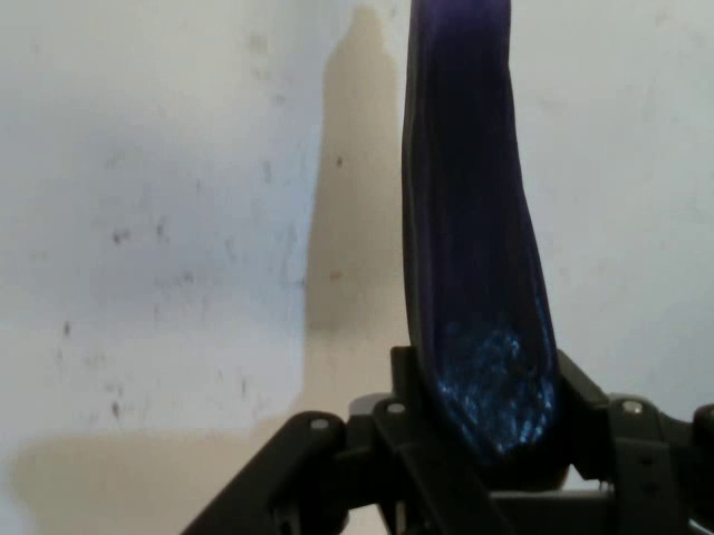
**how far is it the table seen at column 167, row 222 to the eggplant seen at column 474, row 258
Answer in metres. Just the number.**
0.151

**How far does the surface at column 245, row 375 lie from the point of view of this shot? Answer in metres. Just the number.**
0.267

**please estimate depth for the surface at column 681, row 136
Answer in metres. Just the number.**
0.310

